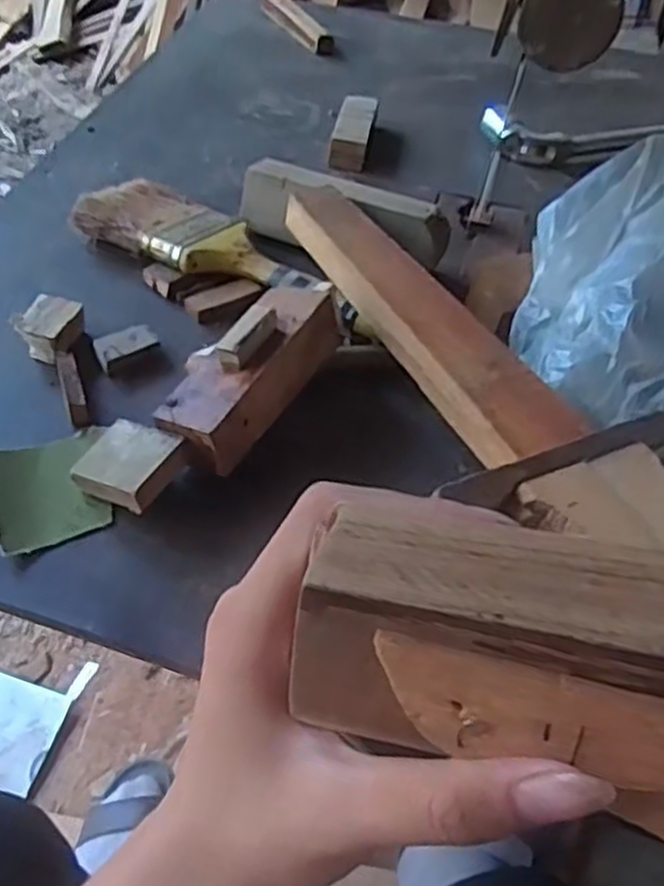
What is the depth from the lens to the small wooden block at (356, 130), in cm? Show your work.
Edge pixels: (362, 95), (341, 171)
Real size across the line of sight ~ 5.8 cm
Size in pixels = sqrt((362 - 341)**2 + (171 - 95)**2) = 79 px
Focal length ~ 770 px
Distance from the camera = focal length * real size / size in pixels = 770 * 5.8 / 79 = 56.5 cm
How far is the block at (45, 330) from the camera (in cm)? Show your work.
Edge pixels: (79, 303), (30, 357)
Real size across the line of sight ~ 3.9 cm
Size in pixels = sqrt((79 - 30)**2 + (357 - 303)**2) = 73 px
Distance from the camera = focal length * real size / size in pixels = 770 * 3.9 / 73 = 41.1 cm
